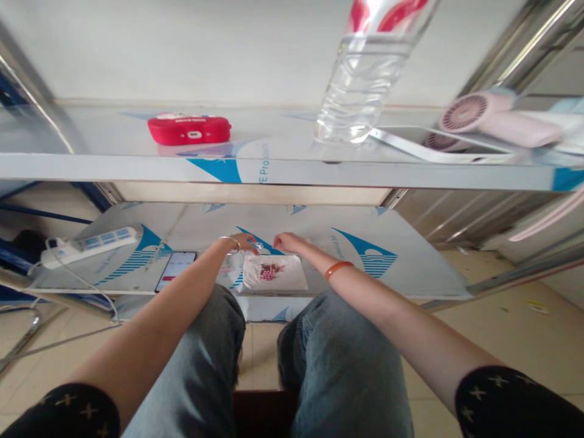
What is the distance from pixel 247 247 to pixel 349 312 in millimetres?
262

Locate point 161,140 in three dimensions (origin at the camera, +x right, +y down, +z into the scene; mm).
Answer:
(-139, -112, 186)

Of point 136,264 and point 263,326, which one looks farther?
point 263,326

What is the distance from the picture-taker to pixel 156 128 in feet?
0.57

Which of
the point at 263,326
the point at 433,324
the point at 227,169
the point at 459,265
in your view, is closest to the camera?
the point at 227,169

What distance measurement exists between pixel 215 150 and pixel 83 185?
2.714 feet

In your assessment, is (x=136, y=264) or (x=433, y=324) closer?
(x=433, y=324)

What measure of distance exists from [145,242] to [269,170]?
61.1 centimetres

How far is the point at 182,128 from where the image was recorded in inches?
7.21

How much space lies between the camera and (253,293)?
493 millimetres

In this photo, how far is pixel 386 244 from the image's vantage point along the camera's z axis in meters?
0.70

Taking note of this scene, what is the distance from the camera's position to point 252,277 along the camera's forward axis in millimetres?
523

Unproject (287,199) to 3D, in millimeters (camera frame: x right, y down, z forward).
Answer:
(-26, -107, 831)

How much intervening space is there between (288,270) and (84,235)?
0.67 meters

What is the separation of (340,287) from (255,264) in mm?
301

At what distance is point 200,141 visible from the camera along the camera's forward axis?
0.661 ft

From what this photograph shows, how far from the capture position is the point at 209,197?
792mm

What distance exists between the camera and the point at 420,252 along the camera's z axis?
680 mm

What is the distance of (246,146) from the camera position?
0.20 meters

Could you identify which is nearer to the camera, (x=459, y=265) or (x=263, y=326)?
(x=263, y=326)

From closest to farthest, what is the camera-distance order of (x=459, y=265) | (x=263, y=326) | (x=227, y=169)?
(x=227, y=169), (x=263, y=326), (x=459, y=265)

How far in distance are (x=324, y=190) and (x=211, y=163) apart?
719 mm

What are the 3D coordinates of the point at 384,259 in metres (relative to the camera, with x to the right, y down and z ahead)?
(0.268, 0.164, 0.648)
